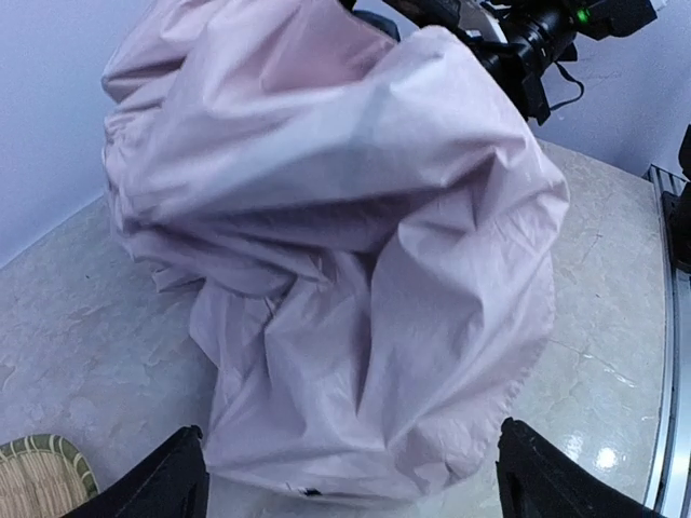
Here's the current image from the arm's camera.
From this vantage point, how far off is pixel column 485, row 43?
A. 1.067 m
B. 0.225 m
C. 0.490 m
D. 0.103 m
B
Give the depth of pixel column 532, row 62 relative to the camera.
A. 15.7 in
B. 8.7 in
B
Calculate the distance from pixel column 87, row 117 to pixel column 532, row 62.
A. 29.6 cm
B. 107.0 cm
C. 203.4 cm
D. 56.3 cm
D
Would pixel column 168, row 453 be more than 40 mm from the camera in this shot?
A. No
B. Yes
B
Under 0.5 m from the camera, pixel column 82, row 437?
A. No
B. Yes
B
